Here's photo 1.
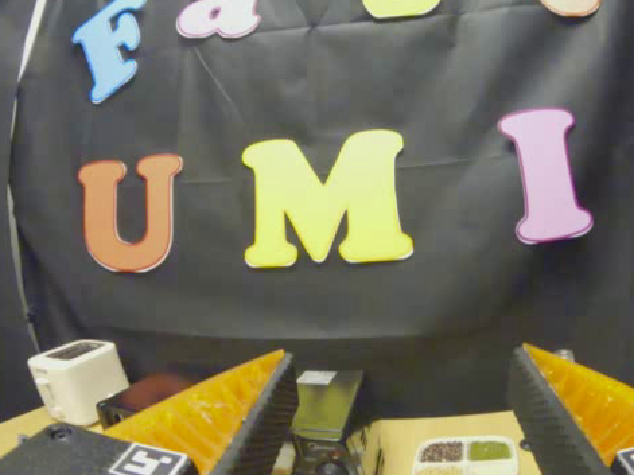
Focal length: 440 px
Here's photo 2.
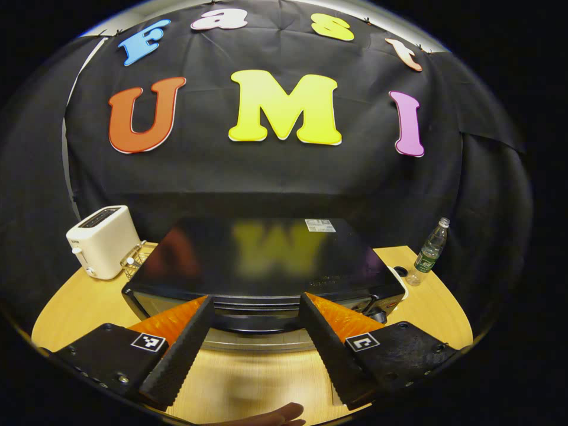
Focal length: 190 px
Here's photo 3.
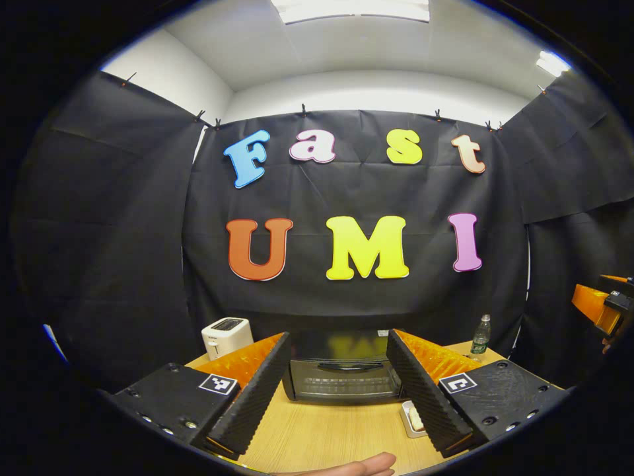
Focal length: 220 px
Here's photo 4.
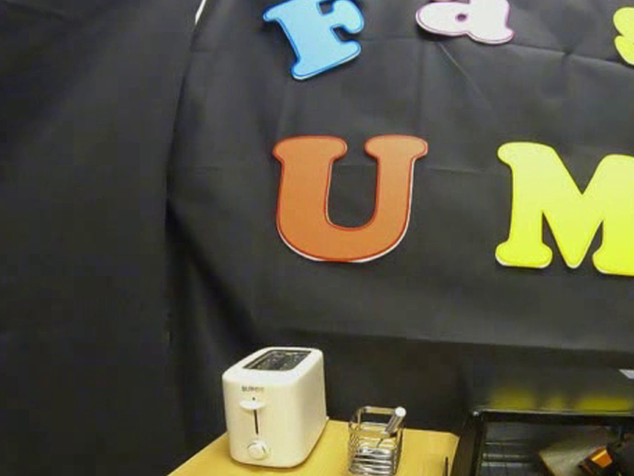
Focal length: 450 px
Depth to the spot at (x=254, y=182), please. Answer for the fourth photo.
928 mm.
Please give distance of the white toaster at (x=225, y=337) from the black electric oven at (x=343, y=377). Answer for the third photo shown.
389 mm.
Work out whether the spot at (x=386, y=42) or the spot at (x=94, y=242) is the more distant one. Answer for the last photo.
The spot at (x=386, y=42).
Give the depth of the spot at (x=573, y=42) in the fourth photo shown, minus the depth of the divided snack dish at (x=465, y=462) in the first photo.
266 mm.
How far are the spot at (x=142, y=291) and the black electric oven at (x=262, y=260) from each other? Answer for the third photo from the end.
139 mm.
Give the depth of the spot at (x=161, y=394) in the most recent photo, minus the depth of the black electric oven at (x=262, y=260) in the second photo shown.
648 mm.
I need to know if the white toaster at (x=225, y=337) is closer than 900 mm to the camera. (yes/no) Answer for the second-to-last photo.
Yes.
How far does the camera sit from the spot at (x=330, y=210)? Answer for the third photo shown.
907 mm.
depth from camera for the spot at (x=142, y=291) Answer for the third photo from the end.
131 mm.
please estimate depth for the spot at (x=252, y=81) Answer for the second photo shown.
441 mm.
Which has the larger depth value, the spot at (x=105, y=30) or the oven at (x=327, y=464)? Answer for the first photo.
The spot at (x=105, y=30).
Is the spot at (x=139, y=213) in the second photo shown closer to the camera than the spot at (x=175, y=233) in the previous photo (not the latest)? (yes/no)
Yes.
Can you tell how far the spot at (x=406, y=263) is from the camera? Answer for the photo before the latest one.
796 mm.
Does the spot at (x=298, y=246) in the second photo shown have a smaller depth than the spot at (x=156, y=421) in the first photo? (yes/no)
No.
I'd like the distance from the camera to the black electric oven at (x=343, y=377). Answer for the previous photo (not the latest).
367 mm.
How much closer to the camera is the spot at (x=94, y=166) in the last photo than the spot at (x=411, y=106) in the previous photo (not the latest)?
208 mm.
